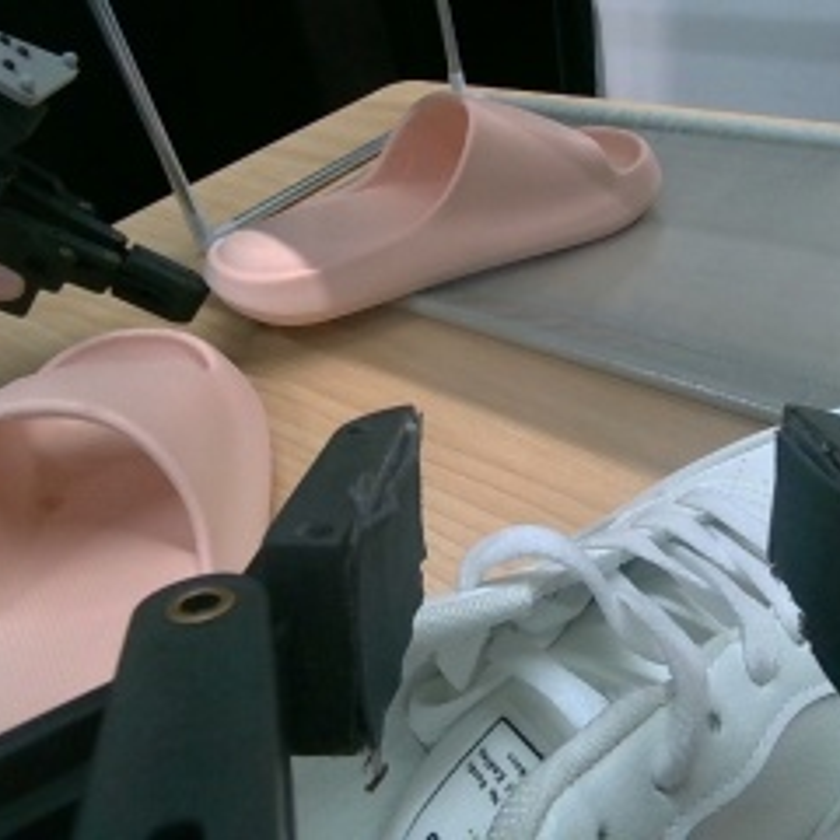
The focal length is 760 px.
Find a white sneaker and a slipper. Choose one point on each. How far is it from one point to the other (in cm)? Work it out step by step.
White sneaker: at (621, 708), depth ≈ 11.8 cm
Slipper: at (491, 187), depth ≈ 38.7 cm
Gap across the image ≈ 16.7 cm
Depth gap = 38.7 - 11.8 = 26.9 cm
Straight-line distance = √(gap across the image² + depth gap²) = √(16.7² + 26.9²) = 31.7 cm
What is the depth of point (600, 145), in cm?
44.6
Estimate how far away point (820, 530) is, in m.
0.09
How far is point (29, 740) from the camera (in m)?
0.06
